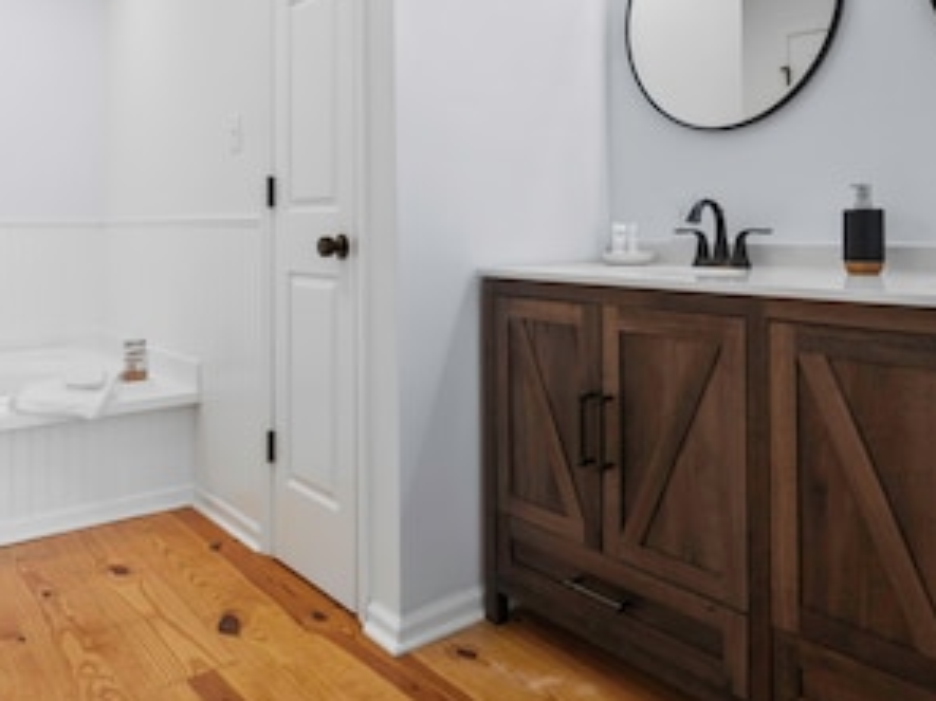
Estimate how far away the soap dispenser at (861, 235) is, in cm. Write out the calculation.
Edges: (864, 183), (863, 276)
Real size ~ 19.1 cm
Size in pixels = sqrt((864 - 863)**2 + (276 - 183)**2) = 93 px
Focal length ~ 830 px
Distance = focal length * real size / size in pixels = 830 * 19.1 / 93 = 170.5 cm
